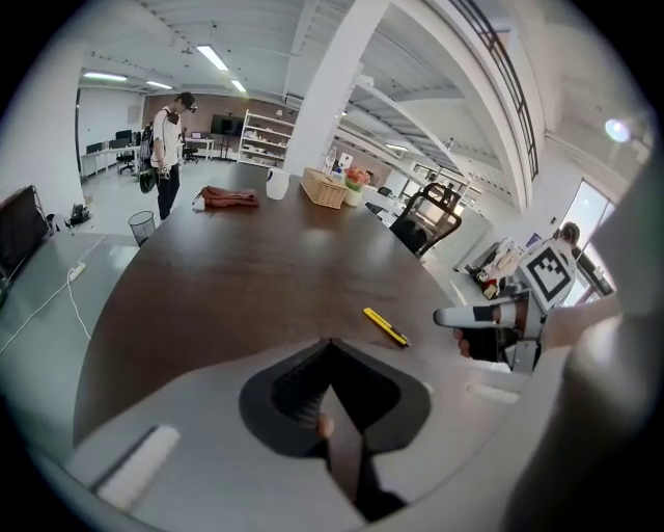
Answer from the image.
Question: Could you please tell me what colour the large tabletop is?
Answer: The tabletop is dark brown.

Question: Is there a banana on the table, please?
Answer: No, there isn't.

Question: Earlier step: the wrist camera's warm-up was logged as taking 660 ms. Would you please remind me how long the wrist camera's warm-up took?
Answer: 660 ms

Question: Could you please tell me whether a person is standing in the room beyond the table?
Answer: Yes, a person is standing on the left side of the room.

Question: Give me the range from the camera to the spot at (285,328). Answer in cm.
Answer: 20.2 cm.

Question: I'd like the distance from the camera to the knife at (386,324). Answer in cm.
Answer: 25.8 cm.

